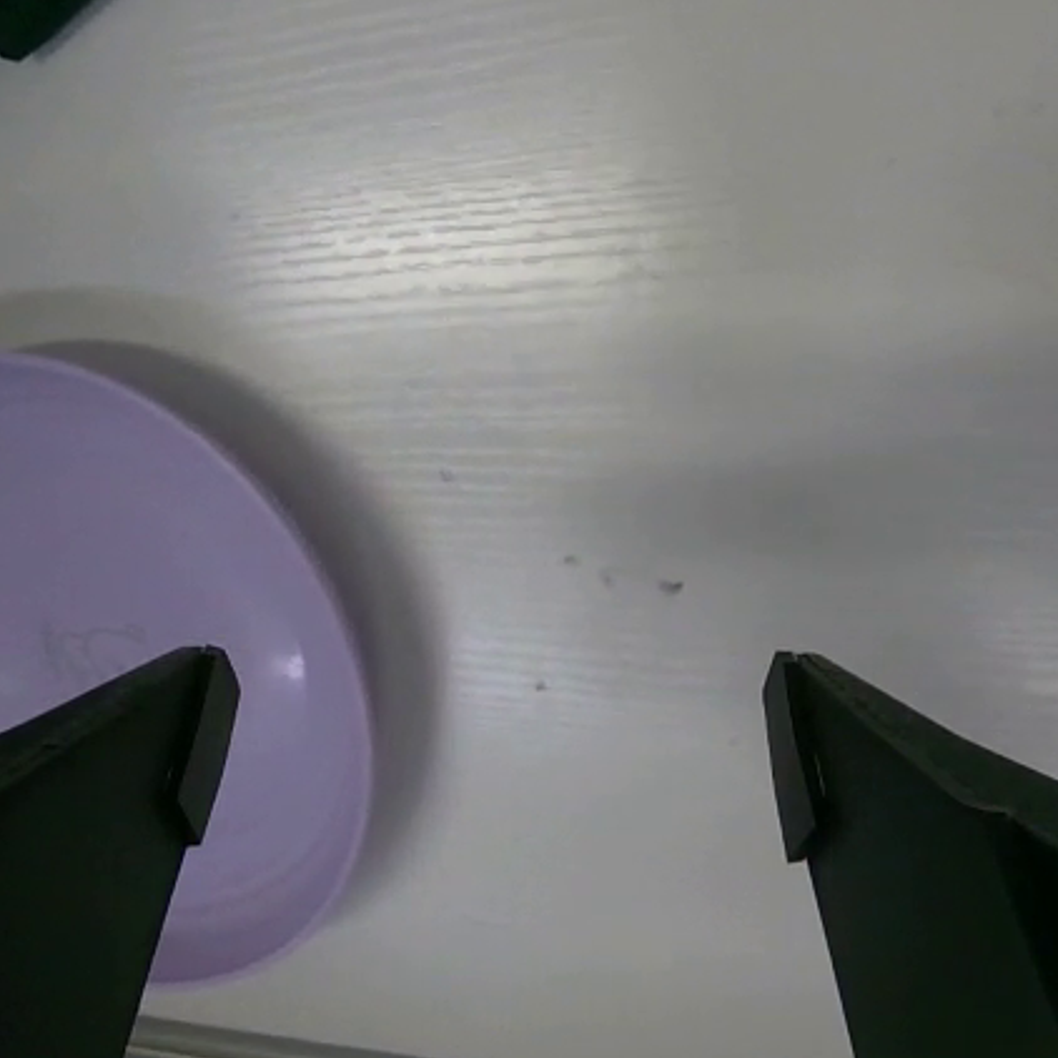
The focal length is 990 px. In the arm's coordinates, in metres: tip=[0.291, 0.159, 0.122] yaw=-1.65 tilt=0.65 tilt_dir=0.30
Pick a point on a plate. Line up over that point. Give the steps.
Plate: at (13, 530)
Spot straight below the gripper: (629, 512)
Gap right in the picture ≈ -0.187 m
Gap up in the picture ≈ -0.016 m
Picture right, in the arm's axes = (cos(yaw), sin(yaw)) = (cos(-1.65), sin(-1.65)) = (-0.079, -0.997)
Picture up, in the arm's axes = (-sin(yaw), cos(yaw)) = (0.997, -0.079)
Move = gap right × picture right + gap up × picture up = -0.187 × (-0.079, -0.997) + (-0.016) × (0.997, -0.079) = (-0.001, 0.188) m
New position = tip + move = (0.291, 0.159) + (-0.001, 0.188) = (0.290, 0.347) m
Length of the move = √((-0.001)² + 0.188²) = 0.188 m
Already lined up (within 0.02 m)? 0.188 ≥ 0.02, so no
